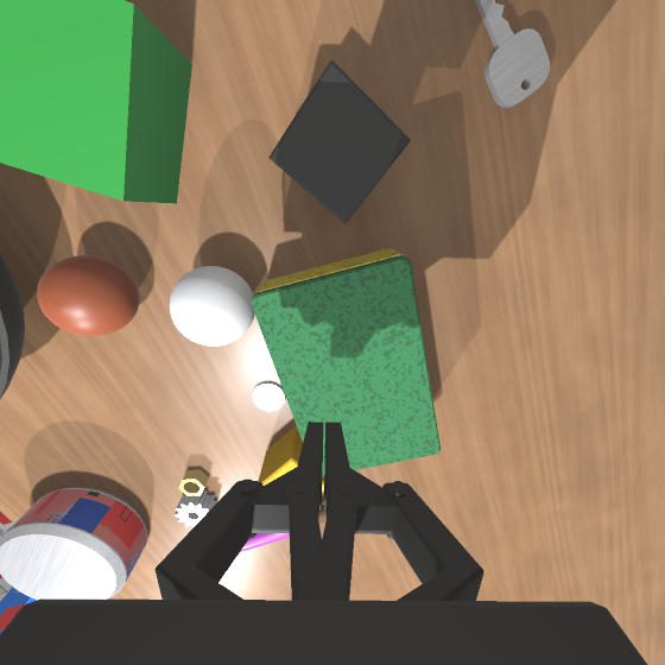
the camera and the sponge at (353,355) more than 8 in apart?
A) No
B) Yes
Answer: A
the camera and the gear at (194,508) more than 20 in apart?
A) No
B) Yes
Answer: A
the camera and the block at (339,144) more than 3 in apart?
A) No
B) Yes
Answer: B
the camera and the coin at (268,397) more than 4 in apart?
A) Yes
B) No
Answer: A
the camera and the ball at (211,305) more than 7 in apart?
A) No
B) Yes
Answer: A
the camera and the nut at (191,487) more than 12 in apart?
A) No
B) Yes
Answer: A
